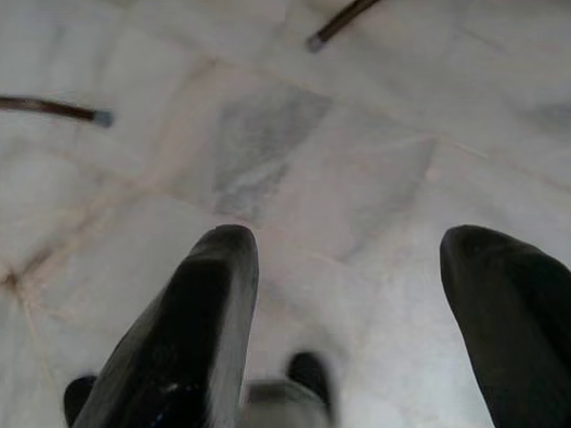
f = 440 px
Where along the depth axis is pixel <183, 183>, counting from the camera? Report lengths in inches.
Around 28.6 inches
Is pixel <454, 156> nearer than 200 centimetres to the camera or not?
Yes
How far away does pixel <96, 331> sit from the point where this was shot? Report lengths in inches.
Around 27.0 inches
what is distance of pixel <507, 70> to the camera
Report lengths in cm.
Around 77.1 centimetres
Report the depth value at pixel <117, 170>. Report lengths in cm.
Around 74.8 centimetres
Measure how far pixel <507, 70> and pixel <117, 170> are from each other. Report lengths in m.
Around 0.711 metres
